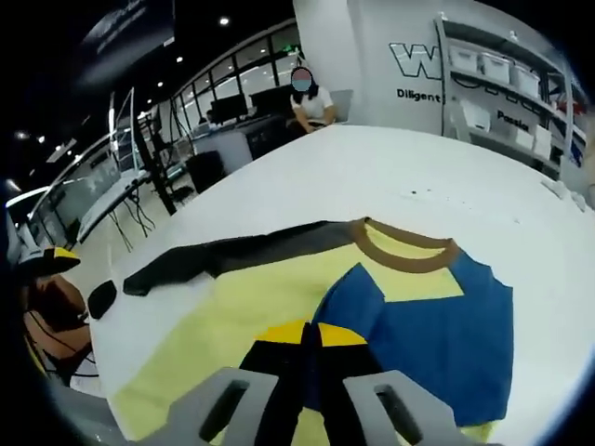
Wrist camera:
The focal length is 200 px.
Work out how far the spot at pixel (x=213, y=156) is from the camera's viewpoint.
roughly 2.057 m
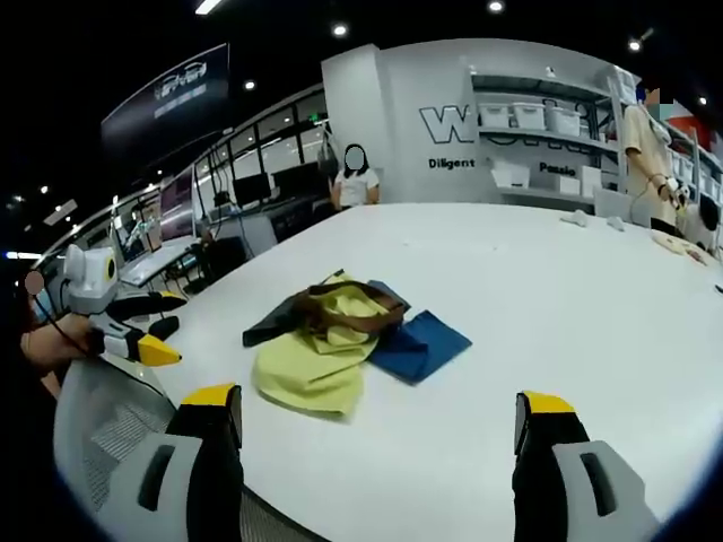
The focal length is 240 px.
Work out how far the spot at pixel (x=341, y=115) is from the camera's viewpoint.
roughly 2.229 m
